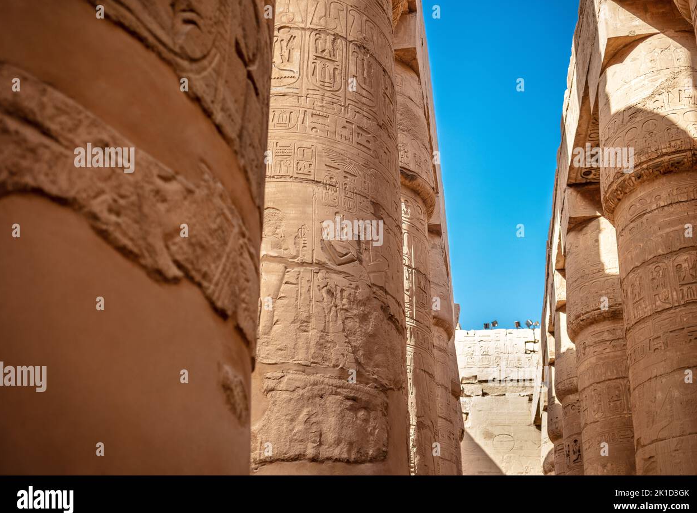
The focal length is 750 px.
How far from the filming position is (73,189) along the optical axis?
43.0 inches

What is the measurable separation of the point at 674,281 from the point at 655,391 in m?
1.06

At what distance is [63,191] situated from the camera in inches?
42.4

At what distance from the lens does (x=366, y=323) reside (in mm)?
4147

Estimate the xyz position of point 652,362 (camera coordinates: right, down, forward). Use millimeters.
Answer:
(2934, 1022, 7224)

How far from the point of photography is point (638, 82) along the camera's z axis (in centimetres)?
809

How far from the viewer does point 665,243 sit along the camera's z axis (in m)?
7.34

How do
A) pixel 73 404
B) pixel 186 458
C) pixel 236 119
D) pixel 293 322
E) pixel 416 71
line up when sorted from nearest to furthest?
1. pixel 73 404
2. pixel 186 458
3. pixel 236 119
4. pixel 293 322
5. pixel 416 71

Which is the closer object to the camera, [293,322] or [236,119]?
[236,119]

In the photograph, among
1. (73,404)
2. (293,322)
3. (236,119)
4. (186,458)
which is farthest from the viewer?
(293,322)

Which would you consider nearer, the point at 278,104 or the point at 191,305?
the point at 191,305

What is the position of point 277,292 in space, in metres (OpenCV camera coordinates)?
(-0.38, 0.19, 4.02)

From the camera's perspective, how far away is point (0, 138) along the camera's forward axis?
1.02m

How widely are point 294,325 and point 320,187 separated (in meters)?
0.86

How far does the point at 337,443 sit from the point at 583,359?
7924mm

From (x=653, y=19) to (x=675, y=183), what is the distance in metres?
2.01

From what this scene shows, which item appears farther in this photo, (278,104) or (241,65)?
(278,104)

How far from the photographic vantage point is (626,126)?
7984 mm

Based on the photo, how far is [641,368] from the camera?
7.38 meters

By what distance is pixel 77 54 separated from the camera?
3.84 feet

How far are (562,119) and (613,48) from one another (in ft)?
13.5

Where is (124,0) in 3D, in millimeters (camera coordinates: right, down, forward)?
(-383, -437, 1287)

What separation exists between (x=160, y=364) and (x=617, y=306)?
1007 cm
